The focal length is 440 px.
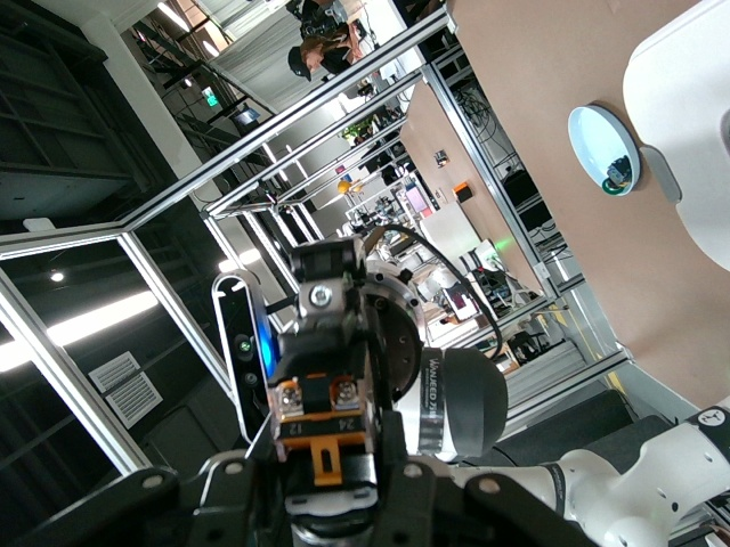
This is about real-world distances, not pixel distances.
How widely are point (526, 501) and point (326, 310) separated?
8.0 cm

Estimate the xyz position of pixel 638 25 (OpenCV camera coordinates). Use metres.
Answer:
(0.362, -0.335, 0.585)

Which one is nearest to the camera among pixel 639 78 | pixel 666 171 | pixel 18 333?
pixel 639 78

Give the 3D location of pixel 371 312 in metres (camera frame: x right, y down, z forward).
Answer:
(0.001, 0.016, 0.194)

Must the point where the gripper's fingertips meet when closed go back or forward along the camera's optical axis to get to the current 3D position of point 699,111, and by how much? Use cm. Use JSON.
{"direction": "forward", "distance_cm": 18.2}

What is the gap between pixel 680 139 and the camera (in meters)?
0.382

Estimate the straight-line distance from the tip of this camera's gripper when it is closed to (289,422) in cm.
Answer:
4.2

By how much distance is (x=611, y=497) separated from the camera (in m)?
0.621

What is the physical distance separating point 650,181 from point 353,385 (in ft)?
2.696

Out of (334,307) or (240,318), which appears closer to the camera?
(334,307)

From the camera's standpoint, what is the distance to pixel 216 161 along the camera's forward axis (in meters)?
1.317

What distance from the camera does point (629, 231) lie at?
0.939m

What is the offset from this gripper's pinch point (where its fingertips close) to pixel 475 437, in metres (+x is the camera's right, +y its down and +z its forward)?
(0.091, 0.061, 0.164)

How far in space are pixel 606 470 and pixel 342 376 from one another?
743mm

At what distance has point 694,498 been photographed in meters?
0.630

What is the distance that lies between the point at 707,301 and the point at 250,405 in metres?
0.900

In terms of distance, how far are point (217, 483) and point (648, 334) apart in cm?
131.1

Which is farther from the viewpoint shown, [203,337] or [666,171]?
[203,337]

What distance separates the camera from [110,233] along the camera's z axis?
1304 millimetres

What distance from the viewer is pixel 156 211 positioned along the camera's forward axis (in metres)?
1.348

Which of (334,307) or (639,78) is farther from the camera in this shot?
(639,78)

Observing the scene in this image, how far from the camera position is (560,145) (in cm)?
102.2

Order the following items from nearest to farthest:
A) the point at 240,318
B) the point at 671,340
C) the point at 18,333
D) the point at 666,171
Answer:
the point at 240,318
the point at 666,171
the point at 18,333
the point at 671,340

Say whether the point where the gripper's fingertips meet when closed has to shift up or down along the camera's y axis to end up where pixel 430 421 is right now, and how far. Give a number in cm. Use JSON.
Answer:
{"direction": "down", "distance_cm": 4.8}

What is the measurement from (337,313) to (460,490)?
6.5 centimetres

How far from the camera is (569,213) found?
1.218 metres

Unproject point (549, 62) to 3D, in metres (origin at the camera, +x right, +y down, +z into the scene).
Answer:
(0.356, -0.420, 0.861)
